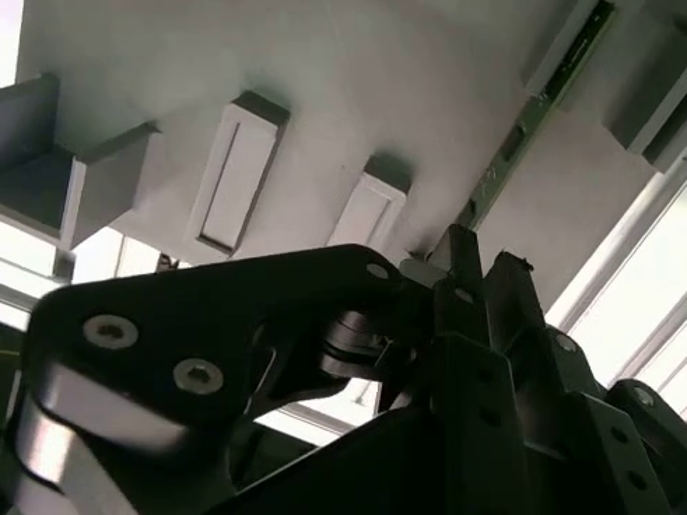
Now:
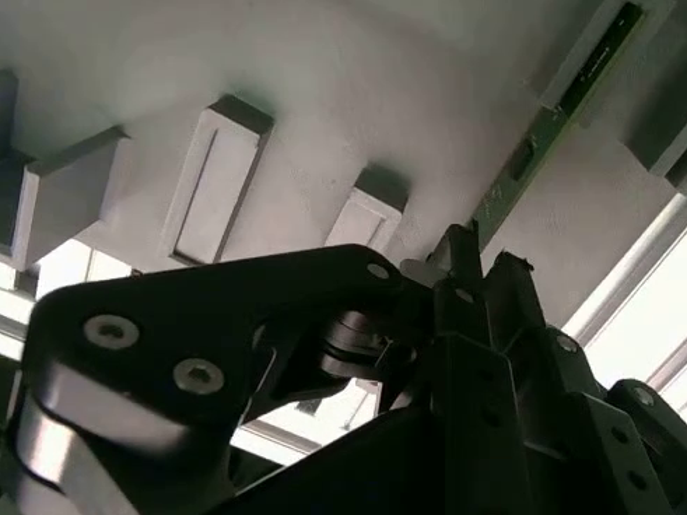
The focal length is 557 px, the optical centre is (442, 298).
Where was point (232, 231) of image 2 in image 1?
[253, 216]
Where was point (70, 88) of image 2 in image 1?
[107, 89]
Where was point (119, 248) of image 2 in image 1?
[149, 234]
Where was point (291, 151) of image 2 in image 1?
[305, 141]
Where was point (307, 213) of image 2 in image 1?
[319, 198]
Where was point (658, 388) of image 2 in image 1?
[648, 358]
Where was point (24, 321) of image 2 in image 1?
hidden
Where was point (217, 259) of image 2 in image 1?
[238, 243]
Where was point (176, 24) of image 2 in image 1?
[202, 29]
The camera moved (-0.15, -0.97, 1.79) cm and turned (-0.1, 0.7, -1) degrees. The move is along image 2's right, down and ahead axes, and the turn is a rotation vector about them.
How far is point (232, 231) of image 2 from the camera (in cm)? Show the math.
In image 1: (253, 216)
Lens distortion: small
With the camera's turn undone = (253, 216) rotated by (0.1, -0.7, 1) degrees = (247, 211)
Parallax in y = 211 − 231 = -20 px
Pixels from centre = 211 − 298 = -87 px
Depth = (focal length × move down − pixels from centre × move ahead) / parallax = (557 × (-0.97) − (-87) × 1.79) / (-20) = (-540.29 − (-155.73)) / (-20) = -384.56 / (-20) = 19.2 cm
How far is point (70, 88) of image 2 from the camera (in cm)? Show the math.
In image 1: (107, 89)
Lens distortion: small
With the camera's turn undone = (107, 89) rotated by (0.1, -0.7, 1) degrees = (101, 80)
Parallax in x = 101 − 70 = 31 px
Pixels from centre = 101 − 442 = -341 px
Depth = (focal length × move right − pixels from centre × move ahead) / parallax = (557 × (-0.15) − (-341) × 1.79) / 31 = (-83.55 − (-610.39)) / 31 = 526.84 / 31 = 17.0 cm
